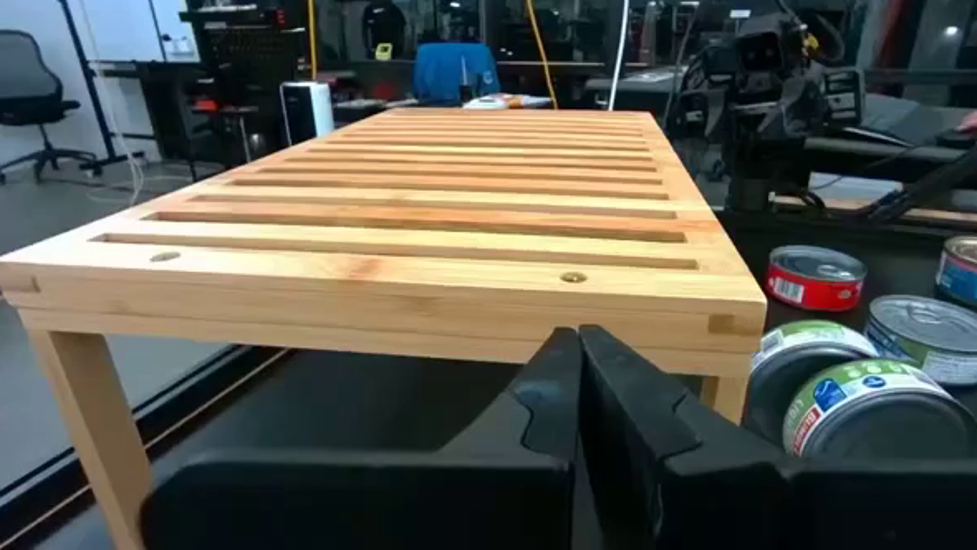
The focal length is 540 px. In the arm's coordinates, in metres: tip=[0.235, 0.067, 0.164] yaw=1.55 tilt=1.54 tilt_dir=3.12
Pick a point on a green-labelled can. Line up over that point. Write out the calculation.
Green-labelled can: pixel (871, 410)
Where the gripper would land: (576, 368)
Gap right in the picture ≈ 0.155 m
Gap up in the picture ≈ 0.114 m, after correcting for the viewing angle (in raw pixels, the point is below the landing spot)
Picture right, in the arm's axes = (cos(yaw), sin(yaw)) = (cos(1.55), sin(1.55)) = (0.021, 1.000)
Picture up, in the arm's axes = (-sin(yaw), cos(yaw)) = (-1.000, 0.021)
Move = gap right × picture right + gap up × picture up = 0.155 × (0.021, 1.000) + 0.114 × (-1.000, 0.021) = (-0.111, 0.157) m
Goal = tip + move = (0.235, 0.067) + (-0.111, 0.157) = (0.124, 0.224) m
Distance to move = √((-0.111)² + 0.157²) = 0.192 m
Lined up to begin with (within 0.02 m)? 0.192 ≥ 0.02, so no
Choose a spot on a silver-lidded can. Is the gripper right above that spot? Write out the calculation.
Silver-lidded can: pixel (929, 333)
Where the gripper would land: (576, 368)
Gap right in the picture ≈ 0.291 m
Gap up in the picture ≈ 0.253 m
Picture right, in the arm's axes = (cos(yaw), sin(yaw)) = (cos(1.55), sin(1.55)) = (0.021, 1.000)
Picture up, in the arm's axes = (-sin(yaw), cos(yaw)) = (-1.000, 0.021)
Move = gap right × picture right + gap up × picture up = 0.291 × (0.021, 1.000) + 0.253 × (-1.000, 0.021) = (-0.247, 0.296) m
Goal = tip + move = (0.235, 0.067) + (-0.247, 0.296) = (-0.012, 0.363) m
Distance to move = √((-0.247)² + 0.296²) = 0.386 m
Lined up (within 0.02 m)? 0.386 ≥ 0.02, so no
